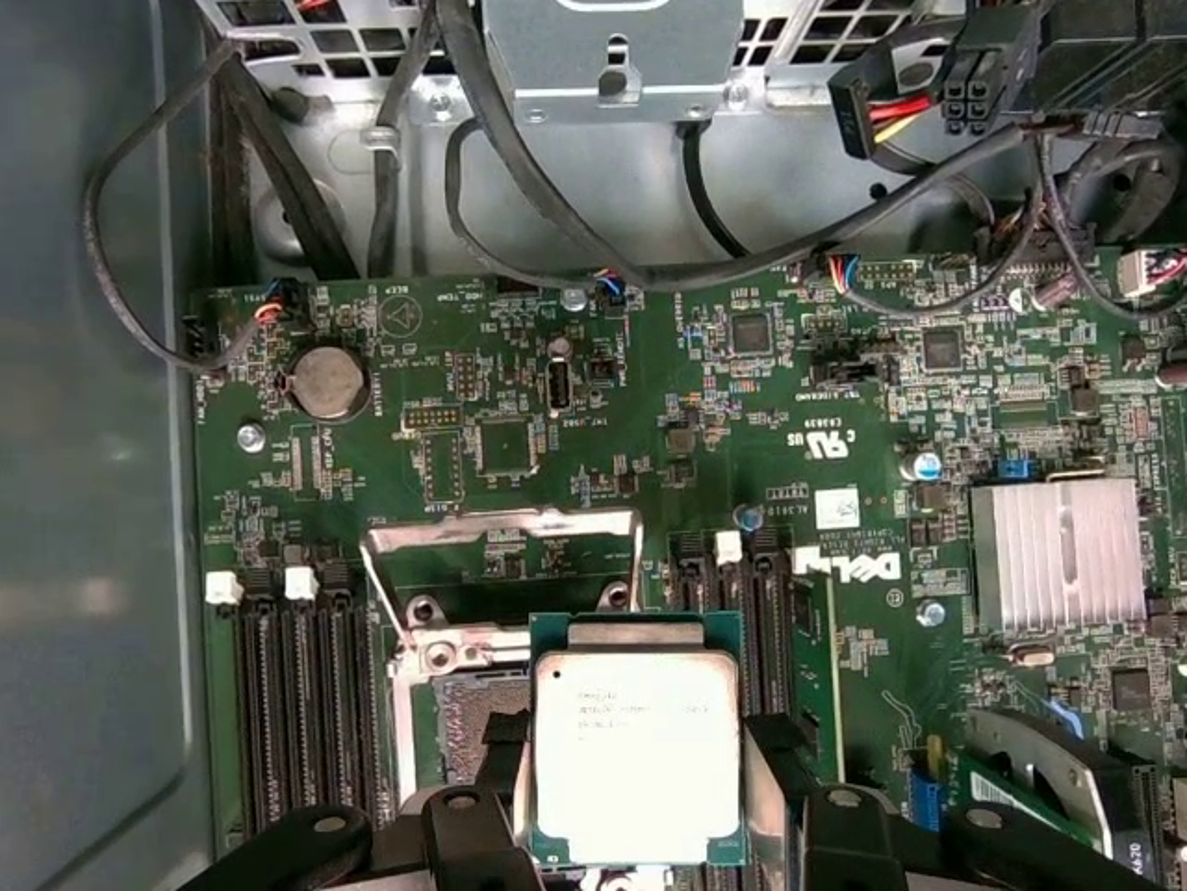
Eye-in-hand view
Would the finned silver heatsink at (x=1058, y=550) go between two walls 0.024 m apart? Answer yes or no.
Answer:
No
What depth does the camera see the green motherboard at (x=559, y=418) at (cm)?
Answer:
21.4 cm
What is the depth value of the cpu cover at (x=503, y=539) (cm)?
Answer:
21.2 cm
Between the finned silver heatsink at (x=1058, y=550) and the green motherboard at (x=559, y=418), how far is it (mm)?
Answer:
148 mm
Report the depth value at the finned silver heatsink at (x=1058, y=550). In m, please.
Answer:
0.208 m
